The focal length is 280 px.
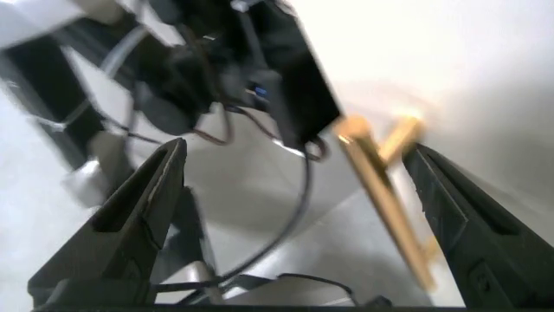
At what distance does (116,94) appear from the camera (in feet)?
1.929

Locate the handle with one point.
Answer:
(381, 182)
